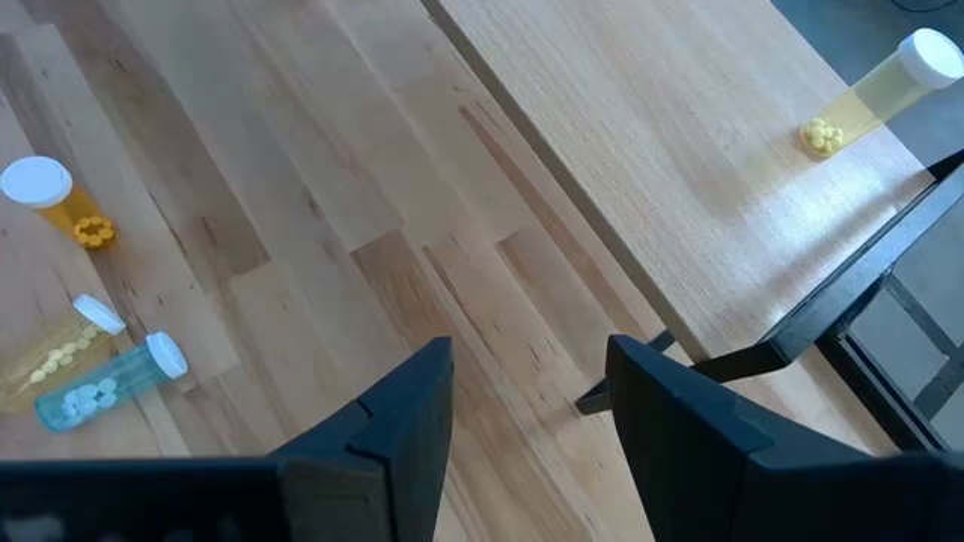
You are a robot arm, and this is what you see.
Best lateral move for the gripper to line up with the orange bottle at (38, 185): left.
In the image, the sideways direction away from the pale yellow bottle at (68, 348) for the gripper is right.
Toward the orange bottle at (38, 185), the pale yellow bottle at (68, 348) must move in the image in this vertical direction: up.
